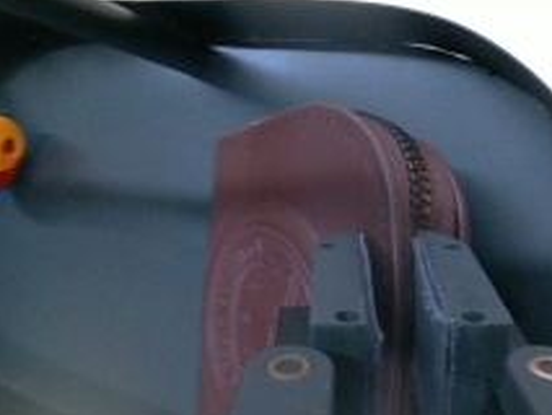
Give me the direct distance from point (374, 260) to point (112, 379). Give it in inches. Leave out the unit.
5.8

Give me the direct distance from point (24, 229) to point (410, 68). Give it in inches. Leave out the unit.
6.8

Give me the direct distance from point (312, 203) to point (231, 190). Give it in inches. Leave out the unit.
1.0

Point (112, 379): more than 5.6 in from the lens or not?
yes

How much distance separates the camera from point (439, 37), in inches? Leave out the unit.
5.9

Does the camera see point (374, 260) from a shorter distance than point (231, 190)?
yes

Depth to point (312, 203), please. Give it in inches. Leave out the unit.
4.6

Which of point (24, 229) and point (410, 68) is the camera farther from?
point (24, 229)

